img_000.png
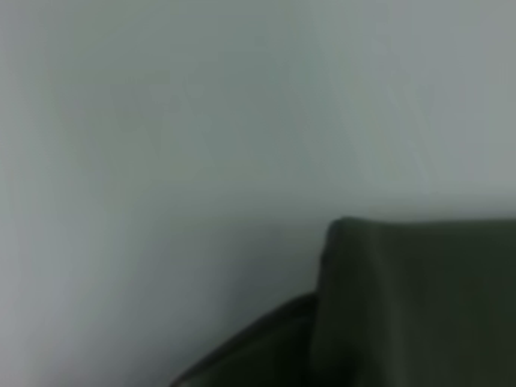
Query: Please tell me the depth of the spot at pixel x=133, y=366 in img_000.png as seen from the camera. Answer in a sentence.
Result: It's 0.223 m away.
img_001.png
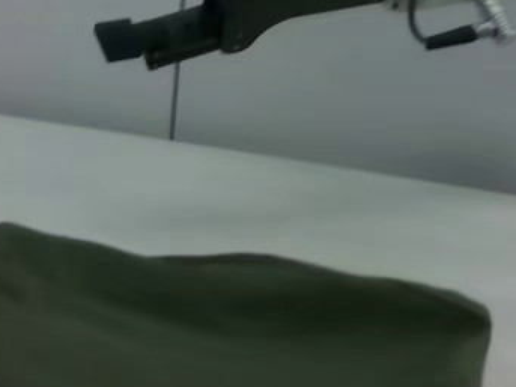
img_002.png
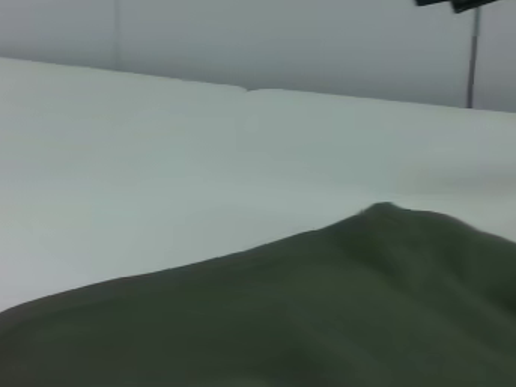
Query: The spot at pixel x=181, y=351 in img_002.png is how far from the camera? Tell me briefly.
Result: Roughly 0.368 m.
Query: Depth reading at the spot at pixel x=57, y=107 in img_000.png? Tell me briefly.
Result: Looks like 0.240 m.
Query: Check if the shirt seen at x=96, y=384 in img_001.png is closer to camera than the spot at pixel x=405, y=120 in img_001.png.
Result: yes
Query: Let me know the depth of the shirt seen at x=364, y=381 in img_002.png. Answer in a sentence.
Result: I'd estimate 0.356 m.
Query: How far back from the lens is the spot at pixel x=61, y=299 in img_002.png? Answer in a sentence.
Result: It's 0.420 m away.
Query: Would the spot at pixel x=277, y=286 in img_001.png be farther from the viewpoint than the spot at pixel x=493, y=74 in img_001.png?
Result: no
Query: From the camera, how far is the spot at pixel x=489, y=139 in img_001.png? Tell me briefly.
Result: Close to 0.791 m.
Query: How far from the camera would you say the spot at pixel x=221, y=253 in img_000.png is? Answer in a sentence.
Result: It's 0.250 m away.
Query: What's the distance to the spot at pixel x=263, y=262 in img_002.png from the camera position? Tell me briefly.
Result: 0.451 m, roughly.
